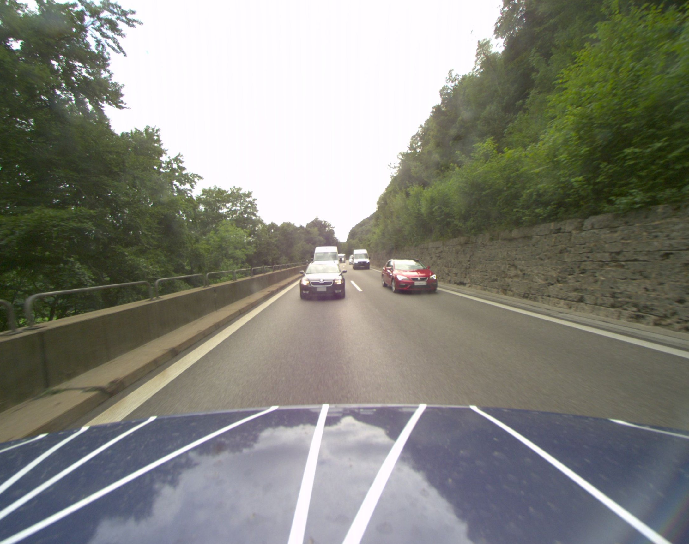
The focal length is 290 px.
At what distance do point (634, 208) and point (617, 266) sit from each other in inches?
48.5

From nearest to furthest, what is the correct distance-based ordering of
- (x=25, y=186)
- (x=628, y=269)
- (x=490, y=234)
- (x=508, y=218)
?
(x=628, y=269) < (x=508, y=218) < (x=490, y=234) < (x=25, y=186)

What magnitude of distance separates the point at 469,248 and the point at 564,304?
6046 mm

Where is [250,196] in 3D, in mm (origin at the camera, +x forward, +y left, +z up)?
(41438, 14087, 11186)

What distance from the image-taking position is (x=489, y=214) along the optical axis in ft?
41.5

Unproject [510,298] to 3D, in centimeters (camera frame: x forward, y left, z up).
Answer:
(1000, -546, -86)

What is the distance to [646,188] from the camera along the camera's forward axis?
20.9ft

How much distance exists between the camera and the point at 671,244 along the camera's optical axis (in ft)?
18.9

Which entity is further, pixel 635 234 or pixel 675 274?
pixel 635 234

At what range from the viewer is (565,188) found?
8.27m

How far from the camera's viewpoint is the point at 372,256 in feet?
172

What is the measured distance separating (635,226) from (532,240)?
9.86ft

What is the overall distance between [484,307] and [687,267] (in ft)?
14.3

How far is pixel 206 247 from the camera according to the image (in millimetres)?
26905

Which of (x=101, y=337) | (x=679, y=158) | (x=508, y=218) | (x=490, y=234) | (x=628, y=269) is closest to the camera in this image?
(x=101, y=337)

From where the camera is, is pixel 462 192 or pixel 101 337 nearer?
pixel 101 337

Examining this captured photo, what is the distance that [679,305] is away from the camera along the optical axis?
17.9 ft

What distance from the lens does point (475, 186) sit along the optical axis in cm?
1200

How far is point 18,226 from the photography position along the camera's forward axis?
6.97 meters

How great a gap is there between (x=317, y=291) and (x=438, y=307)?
417cm

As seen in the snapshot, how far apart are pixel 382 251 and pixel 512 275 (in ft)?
97.3

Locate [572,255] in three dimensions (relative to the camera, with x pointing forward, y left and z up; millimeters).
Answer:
(7879, -5874, 436)

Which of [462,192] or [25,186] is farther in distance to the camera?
[25,186]
